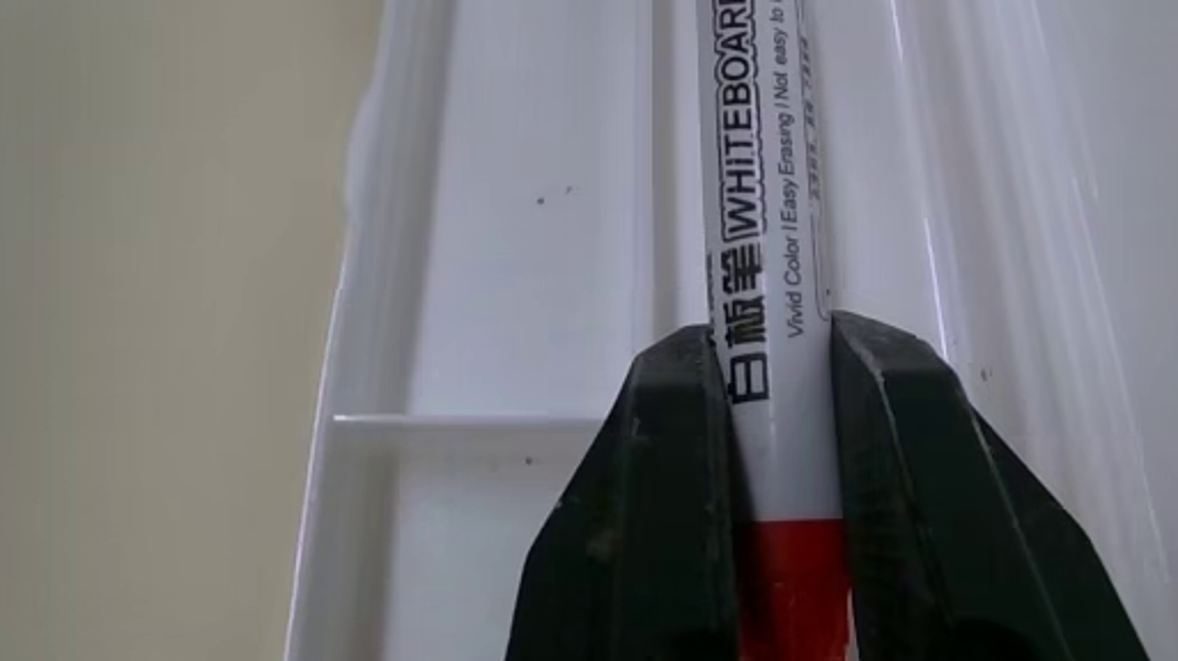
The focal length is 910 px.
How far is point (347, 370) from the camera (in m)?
0.133
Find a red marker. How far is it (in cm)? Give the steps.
Location: (758, 131)
Edge pixels: (708, 289), (822, 282)
Span in the image = sqrt((822 - 708)^2 + (289 - 282)^2) = 114 px
Actual span: about 1.2 cm
Depth = focal length * actual span / span in the image = 910 * 1.2 / 114 = 9.6 cm
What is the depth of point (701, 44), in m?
0.106
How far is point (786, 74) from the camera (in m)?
0.102
